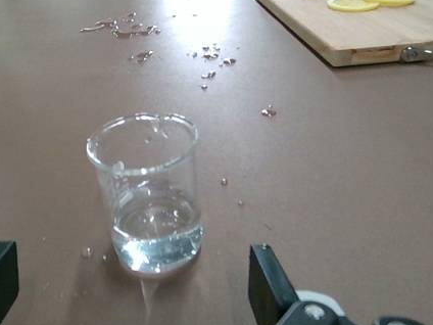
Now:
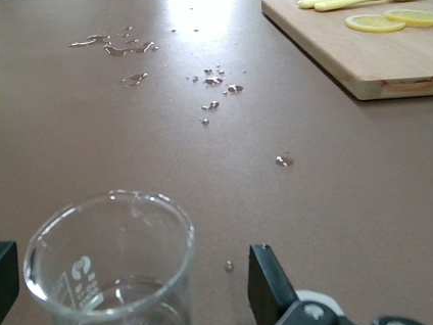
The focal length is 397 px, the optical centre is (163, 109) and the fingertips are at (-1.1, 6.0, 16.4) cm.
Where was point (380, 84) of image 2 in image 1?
[350, 52]
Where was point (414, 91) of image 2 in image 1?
[379, 58]
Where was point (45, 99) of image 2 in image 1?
[64, 74]
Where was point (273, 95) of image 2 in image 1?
[261, 65]
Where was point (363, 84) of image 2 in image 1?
[336, 53]
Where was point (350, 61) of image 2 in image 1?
[327, 35]
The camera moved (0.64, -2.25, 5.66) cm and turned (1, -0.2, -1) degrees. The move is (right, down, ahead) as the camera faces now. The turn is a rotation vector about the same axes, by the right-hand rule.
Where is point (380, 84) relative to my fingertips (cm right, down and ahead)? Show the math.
Match in image 1: (350, 52)
Lens distortion: small
Corrected for the turn = (350, 52) rotated by (-1, 0.2, 1) degrees = (352, 62)
Parallax in x = 352 - 380 = -28 px
Pixels from centre = 352 - 163 = 189 px
Depth = (focal length * move right - pixels from centre * move ahead) / parallax = (397 * 0.64 - 189 * 5.66) / (-28) = (254.08 - 1069.74) / (-28) = -815.66 / (-28) = 29.1 cm
Right of the camera ~ 16.1 cm
Down from the camera ~ -1.8 cm
From the fingertips = (right, down, depth) - fingertips = (16.1, -1.8, 29.1) - (-1.1, 6.0, 16.4) = (17.2, -7.8, 12.7) cm
Between the fingers? no
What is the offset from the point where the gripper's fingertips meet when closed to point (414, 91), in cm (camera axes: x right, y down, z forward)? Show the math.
Match in image 1: (379, 58)
Lens distortion: small
Corrected for the turn = (379, 58) rotated by (-1, 0.2, 1) degrees = (381, 69)
Parallax in x = 381 - 414 = -33 px
Pixels from centre = 381 - 163 = 218 px
Depth = (focal length * move right - pixels from centre * move ahead) / parallax = (397 * 0.64 - 218 * 5.66) / (-33) = (254.08 - 1233.88) / (-33) = -979.8 / (-33) = 29.7 cm
Right of the camera ~ 19.1 cm
Down from the camera ~ -1.3 cm
From the fingertips = (right, down, depth) - fingertips = (19.1, -1.3, 29.7) - (-1.1, 6.0, 16.4) = (20.2, -7.3, 13.3) cm
Between the fingers? no
